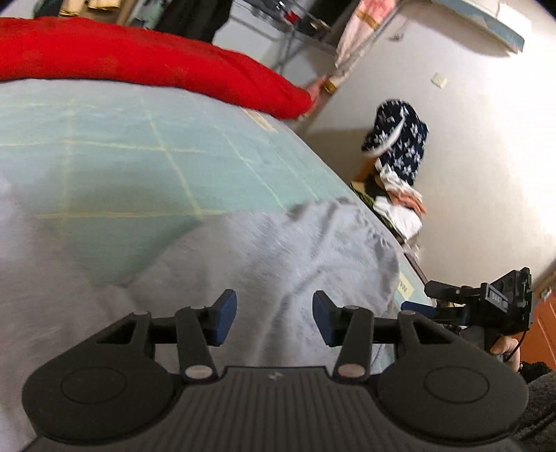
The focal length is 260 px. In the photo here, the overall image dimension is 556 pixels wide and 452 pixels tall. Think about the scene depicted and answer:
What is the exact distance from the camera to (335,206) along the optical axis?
1.536 ft

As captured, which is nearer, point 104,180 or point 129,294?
point 129,294

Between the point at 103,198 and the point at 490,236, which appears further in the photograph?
the point at 490,236

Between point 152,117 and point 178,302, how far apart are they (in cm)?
36.7

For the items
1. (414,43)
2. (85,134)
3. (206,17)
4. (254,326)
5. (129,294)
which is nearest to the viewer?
(129,294)

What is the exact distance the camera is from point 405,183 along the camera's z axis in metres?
1.163

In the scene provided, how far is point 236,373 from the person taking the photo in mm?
60

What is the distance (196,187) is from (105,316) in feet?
0.696

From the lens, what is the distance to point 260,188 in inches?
16.38

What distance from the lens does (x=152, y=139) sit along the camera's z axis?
0.345 m

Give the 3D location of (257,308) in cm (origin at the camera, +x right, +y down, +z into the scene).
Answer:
(-1.9, 7.0, 23.3)

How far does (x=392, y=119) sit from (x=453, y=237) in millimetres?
759

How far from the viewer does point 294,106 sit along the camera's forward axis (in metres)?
0.899

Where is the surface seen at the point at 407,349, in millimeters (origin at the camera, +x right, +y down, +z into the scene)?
(40, 35, 66)

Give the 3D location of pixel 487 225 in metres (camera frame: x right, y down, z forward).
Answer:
(1.184, -0.044, 1.097)

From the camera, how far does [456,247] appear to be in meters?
1.242

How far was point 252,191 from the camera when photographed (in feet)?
1.301

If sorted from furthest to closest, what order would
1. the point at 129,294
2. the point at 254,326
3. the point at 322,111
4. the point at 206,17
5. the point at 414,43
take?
the point at 322,111, the point at 414,43, the point at 206,17, the point at 254,326, the point at 129,294

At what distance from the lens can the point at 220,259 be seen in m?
0.249

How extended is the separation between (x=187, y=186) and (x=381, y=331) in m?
0.293

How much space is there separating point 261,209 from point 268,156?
22.0 centimetres

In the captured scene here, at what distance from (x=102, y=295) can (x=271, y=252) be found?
0.191m

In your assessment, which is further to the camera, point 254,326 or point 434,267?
point 434,267
